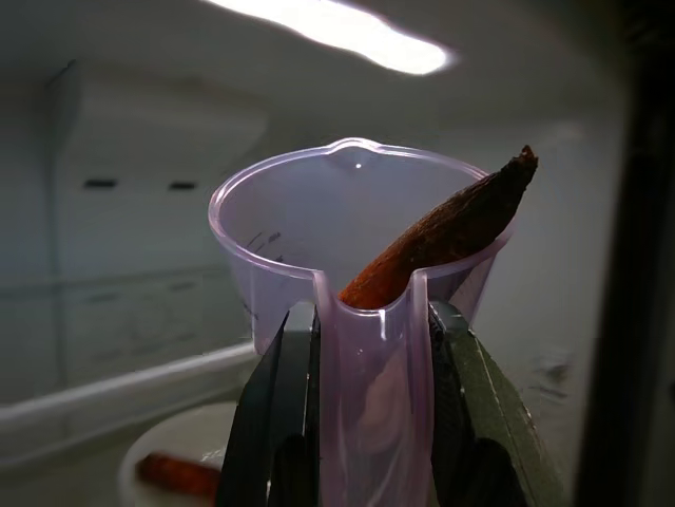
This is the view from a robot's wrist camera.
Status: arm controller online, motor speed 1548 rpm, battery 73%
Could you work out the distance between the spot at pixel [451, 278] and the spot at pixel [289, 461] (centimetres)?
=> 6.1 cm
please estimate depth for the brown-orange root vegetable at [443, 238]
Measure in centimetres.
=> 11.1 cm
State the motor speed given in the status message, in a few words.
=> 1548 rpm
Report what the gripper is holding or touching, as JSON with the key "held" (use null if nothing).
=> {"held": "purple measuring jug"}
So how far away from us is the spot at pixel [444, 467] in this picture (centimetres)?
=> 7.4 cm
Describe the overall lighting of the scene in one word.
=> Dim
How long would a straight line from the brown-orange root vegetable at [443, 238] to the spot at pixel [410, 292] be (centimetres)?
=> 2.3 cm
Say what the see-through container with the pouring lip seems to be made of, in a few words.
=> Translucent purple-tinted plastic
